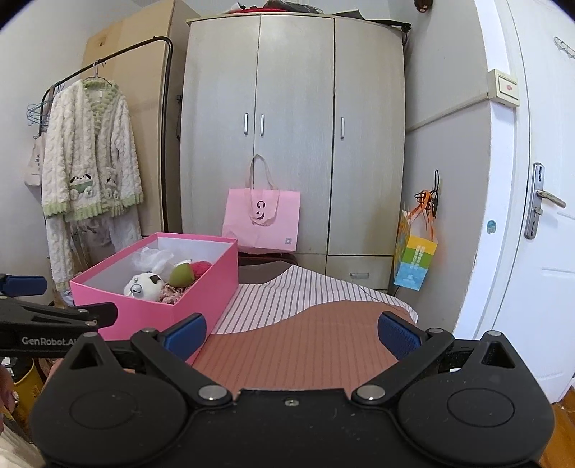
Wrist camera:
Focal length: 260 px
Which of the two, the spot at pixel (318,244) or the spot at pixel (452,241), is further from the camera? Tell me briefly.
The spot at pixel (318,244) is further.
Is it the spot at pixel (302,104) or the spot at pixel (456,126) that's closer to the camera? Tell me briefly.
The spot at pixel (456,126) sits closer.
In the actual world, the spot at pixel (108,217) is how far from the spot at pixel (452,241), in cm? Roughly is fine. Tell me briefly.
Somewhere around 152 centimeters.
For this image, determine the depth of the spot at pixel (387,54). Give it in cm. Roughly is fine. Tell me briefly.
96 centimeters.
